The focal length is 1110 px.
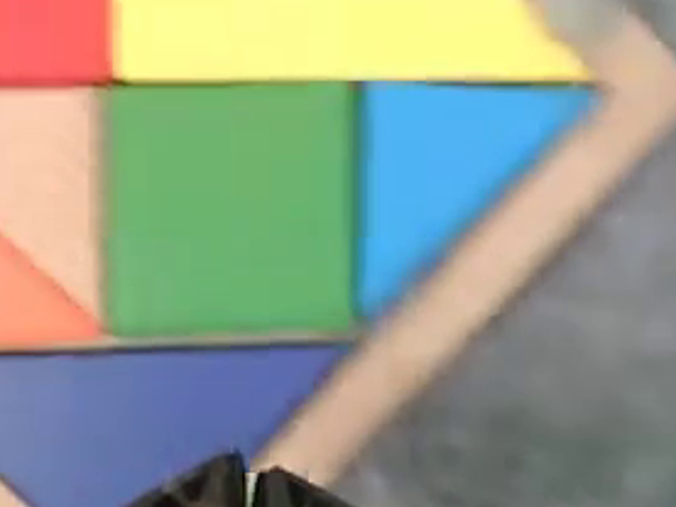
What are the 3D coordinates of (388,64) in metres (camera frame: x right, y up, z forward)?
(0.007, 0.027, 0.163)

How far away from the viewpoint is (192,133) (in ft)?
0.52

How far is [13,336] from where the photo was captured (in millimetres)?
156

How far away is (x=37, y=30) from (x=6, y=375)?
0.05m

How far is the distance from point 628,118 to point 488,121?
2.1cm

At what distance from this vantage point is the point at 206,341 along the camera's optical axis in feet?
0.52

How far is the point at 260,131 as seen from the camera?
160mm

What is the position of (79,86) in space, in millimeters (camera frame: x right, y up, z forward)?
(-37, 24, 158)

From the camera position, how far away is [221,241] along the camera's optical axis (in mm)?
159

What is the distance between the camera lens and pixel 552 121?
0.17 m

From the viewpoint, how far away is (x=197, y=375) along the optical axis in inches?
6.38

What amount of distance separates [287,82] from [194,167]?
1.8 cm

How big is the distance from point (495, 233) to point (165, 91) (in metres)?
0.05

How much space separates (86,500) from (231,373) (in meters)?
0.03

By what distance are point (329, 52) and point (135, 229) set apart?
38 mm

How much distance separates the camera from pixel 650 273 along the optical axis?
17.7 cm

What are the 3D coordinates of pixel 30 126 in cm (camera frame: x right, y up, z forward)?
(-4.3, 1.8, 15.6)

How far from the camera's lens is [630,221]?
177 millimetres
